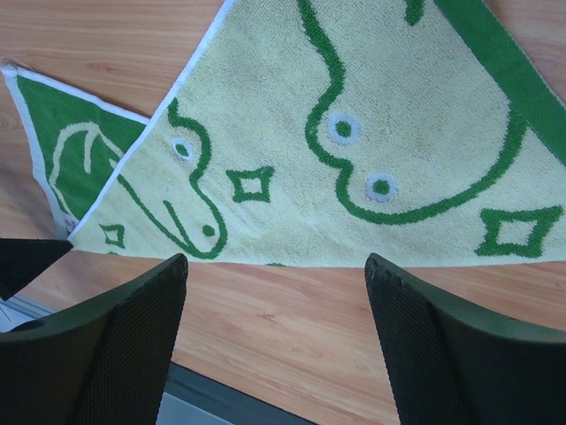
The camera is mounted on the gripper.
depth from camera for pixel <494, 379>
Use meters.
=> 0.060
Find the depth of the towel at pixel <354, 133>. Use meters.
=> 0.206
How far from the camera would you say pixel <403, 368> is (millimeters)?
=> 103
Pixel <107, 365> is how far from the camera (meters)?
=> 0.078
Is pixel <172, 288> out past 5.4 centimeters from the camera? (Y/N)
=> Y
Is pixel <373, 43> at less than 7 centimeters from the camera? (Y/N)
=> N
